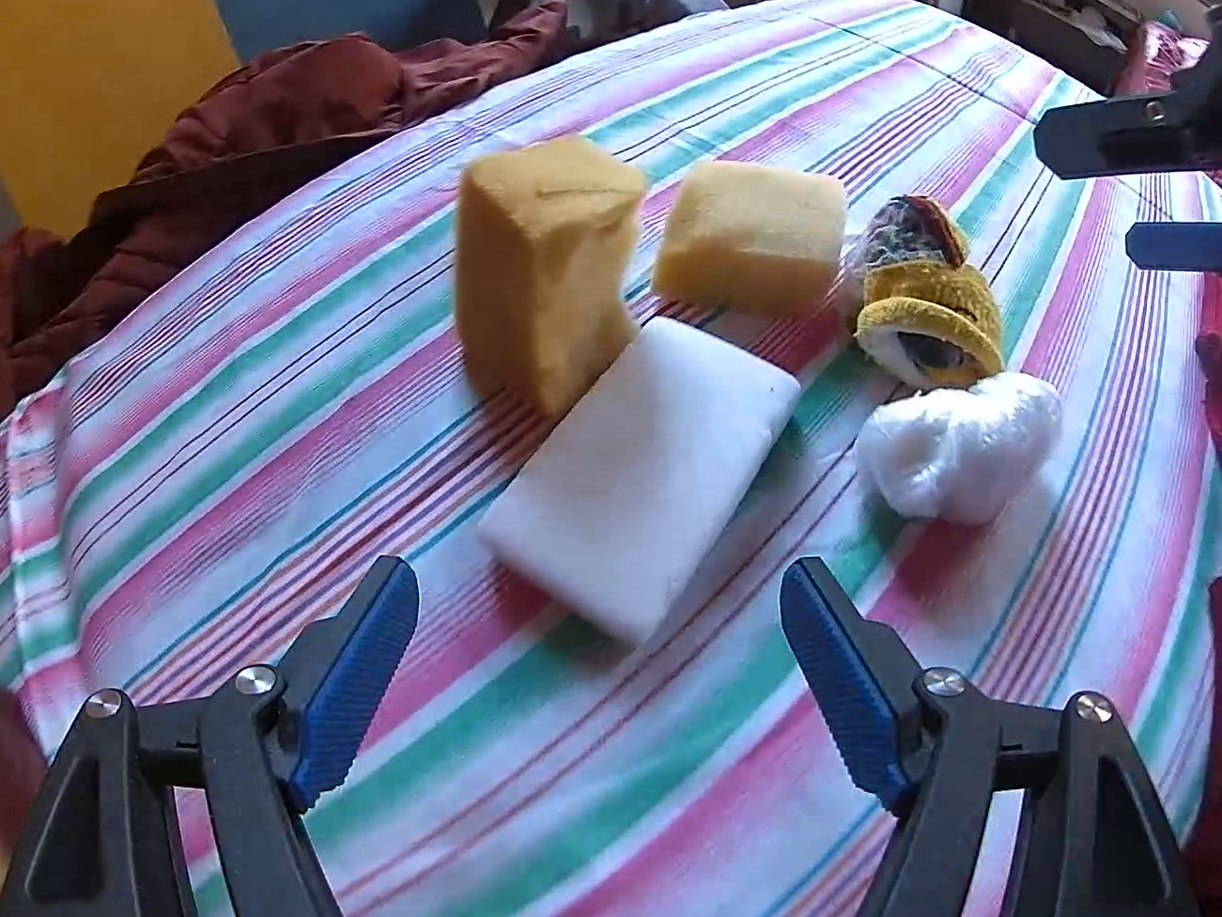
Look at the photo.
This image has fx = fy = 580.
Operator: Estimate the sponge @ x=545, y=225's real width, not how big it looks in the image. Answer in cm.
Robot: 5.3
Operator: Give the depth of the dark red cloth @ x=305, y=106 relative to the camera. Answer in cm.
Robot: 35.6
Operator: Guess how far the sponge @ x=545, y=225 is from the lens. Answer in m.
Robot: 0.146
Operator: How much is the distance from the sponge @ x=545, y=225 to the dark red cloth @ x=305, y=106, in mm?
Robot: 345
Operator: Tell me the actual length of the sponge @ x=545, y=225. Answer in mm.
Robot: 88
